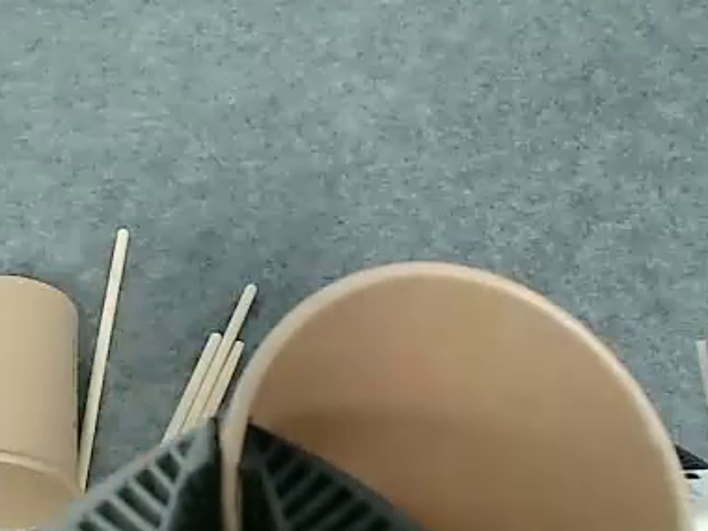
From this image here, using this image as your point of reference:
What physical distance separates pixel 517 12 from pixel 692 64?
11.5 cm

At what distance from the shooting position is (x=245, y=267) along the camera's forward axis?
1.514 ft

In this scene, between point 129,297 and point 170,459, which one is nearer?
point 170,459

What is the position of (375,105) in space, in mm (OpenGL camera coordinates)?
(13, 97, -515)

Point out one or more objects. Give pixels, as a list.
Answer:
- paper cup (509, 438)

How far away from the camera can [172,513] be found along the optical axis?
0.101 metres

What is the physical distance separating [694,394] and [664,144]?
0.155 meters

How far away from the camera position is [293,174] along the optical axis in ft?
1.604

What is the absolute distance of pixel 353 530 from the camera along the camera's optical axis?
9.9cm

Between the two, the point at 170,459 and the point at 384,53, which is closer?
the point at 170,459

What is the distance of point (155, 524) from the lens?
0.101 meters

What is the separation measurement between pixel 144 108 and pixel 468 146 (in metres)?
0.194

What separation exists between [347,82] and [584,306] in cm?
19.0

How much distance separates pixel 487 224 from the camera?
1.642 feet

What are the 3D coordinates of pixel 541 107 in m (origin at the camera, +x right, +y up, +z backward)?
(0.114, 0.097, -0.533)

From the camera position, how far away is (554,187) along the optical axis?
20.02 inches

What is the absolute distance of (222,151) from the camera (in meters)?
0.485
